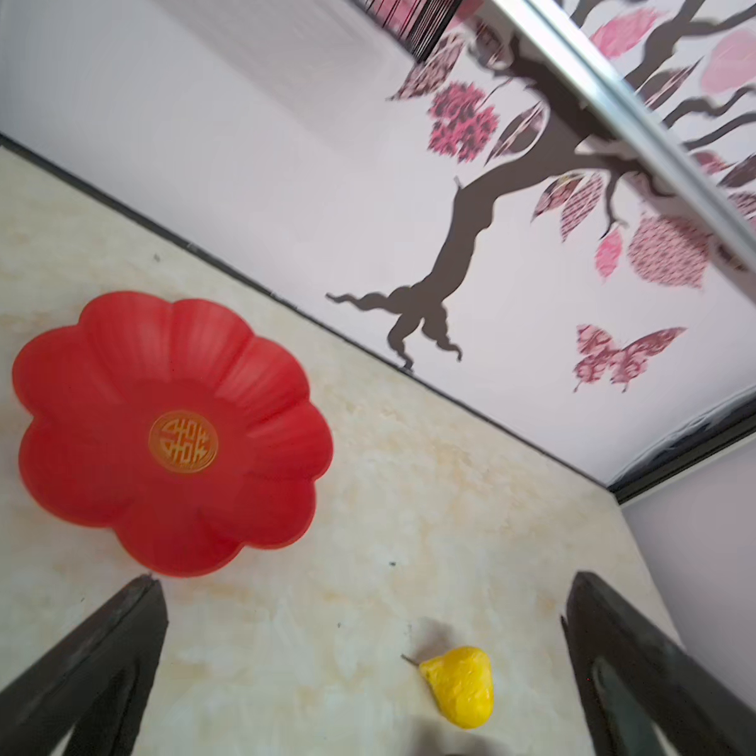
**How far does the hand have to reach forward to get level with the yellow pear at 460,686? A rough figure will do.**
14 centimeters

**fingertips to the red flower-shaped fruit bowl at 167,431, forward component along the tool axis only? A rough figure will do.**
25 centimeters

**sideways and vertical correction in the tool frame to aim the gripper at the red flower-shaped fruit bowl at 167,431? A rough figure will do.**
17 centimeters to the left / 14 centimeters down

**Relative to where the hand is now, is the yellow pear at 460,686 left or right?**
right

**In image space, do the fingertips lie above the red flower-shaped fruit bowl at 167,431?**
no

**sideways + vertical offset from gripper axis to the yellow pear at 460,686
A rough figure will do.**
8 centimeters to the right / 29 centimeters down

